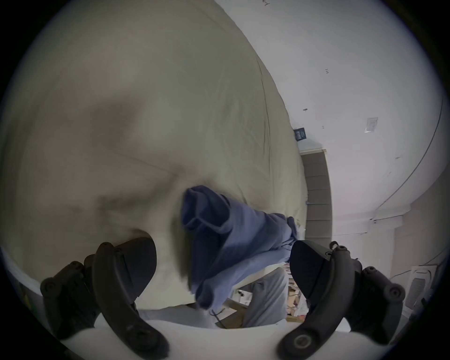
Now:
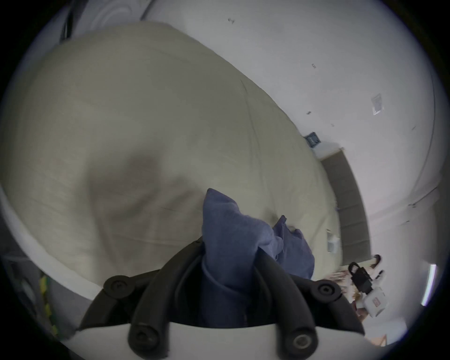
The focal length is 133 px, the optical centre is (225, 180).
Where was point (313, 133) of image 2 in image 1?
[303, 128]
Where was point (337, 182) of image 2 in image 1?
[312, 180]
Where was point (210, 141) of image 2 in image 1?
[235, 110]
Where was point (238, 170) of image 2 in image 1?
[254, 150]
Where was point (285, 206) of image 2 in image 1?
[278, 192]
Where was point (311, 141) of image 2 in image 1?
[298, 135]
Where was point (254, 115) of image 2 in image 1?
[266, 95]
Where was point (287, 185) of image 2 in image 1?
[282, 174]
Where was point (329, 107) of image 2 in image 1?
[326, 111]
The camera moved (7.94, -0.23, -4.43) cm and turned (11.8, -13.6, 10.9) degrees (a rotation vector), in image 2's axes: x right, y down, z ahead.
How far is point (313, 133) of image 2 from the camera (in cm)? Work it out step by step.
Match in image 1: (303, 128)
Lens distortion: too large to triangulate
Depth ≈ 110.1 cm
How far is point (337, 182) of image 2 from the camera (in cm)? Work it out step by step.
Match in image 1: (312, 180)
Lens distortion: too large to triangulate
Depth ≈ 99.6 cm
